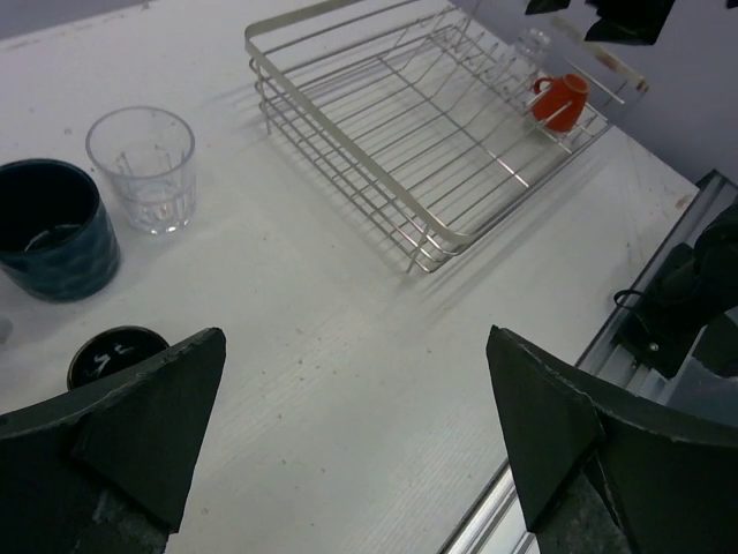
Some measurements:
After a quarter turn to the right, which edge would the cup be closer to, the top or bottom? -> bottom
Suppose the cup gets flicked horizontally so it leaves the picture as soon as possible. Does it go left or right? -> right
